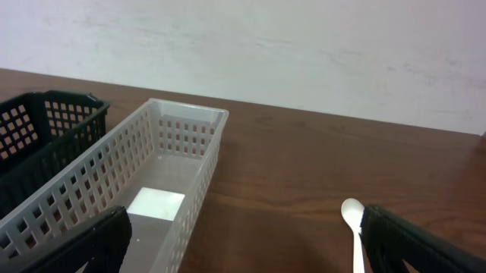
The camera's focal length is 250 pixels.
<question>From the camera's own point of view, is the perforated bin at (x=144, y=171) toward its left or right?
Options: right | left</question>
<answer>left</answer>
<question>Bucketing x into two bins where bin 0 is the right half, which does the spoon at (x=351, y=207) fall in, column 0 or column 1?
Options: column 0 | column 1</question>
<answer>column 0</answer>
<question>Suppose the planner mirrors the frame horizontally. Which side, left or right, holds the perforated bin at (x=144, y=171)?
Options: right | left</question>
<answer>right</answer>
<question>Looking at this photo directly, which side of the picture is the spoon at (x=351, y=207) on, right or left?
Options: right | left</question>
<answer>right</answer>
